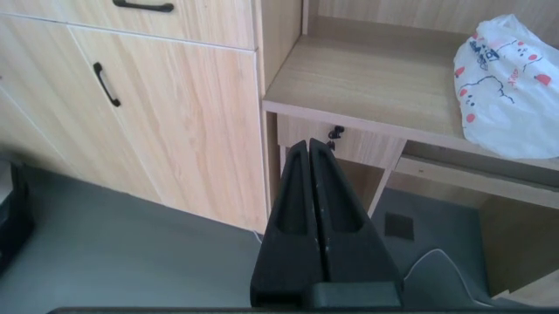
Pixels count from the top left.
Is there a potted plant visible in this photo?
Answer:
No, there is no potted plant visible in this photo.
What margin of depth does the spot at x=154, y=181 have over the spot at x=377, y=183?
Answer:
About 17.5 cm.
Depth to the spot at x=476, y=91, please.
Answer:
About 50.9 cm.
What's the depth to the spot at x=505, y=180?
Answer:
About 56.4 cm.
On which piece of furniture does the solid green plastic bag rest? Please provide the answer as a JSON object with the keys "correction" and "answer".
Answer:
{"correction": "The plastic bag is not solid green; it is white with red and dark blue printed designs.", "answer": "It rests on the wooden desk on the right side."}
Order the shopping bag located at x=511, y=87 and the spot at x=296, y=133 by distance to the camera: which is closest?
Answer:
The shopping bag located at x=511, y=87.
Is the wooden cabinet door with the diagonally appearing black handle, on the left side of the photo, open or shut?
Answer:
The cabinet door is shut.
